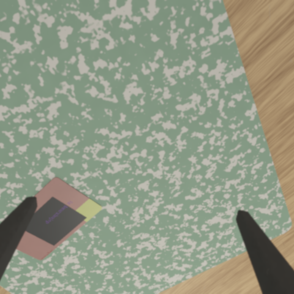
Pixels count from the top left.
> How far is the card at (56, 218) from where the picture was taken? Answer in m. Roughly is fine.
0.27 metres.
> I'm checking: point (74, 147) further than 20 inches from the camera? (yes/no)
No.
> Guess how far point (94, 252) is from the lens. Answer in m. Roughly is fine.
0.30 metres.
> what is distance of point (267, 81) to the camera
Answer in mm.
242 millimetres.
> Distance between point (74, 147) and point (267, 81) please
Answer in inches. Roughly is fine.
6 inches.
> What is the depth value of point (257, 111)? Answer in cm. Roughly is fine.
25 centimetres.
